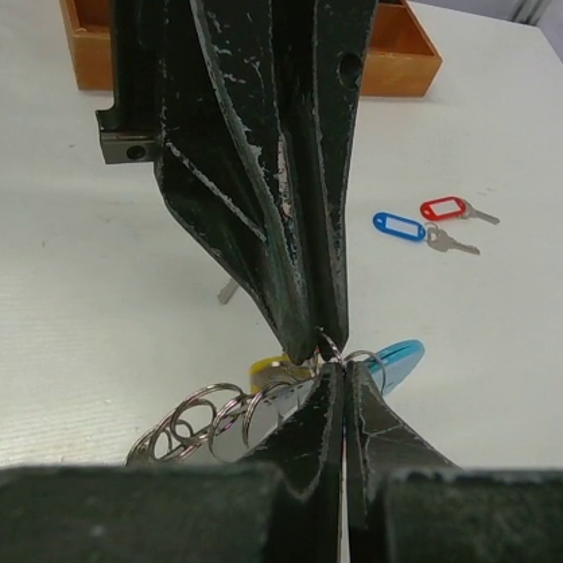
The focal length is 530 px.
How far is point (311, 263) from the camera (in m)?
0.15
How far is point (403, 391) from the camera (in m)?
0.38
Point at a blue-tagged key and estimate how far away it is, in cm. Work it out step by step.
Position in the image: (396, 225)
Opposite edges: (373, 219), (426, 234)
Apparent size = √((426 − 373)² + (234 − 219)²) = 55 px
Actual size ≈ 4.9 cm
Distance from the camera = focal length × actual size ÷ apparent size = 530 × 4.9 ÷ 55 = 47.2 cm
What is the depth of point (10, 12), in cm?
44.0
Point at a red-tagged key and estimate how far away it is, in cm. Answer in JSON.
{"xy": [447, 208], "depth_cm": 49.2}
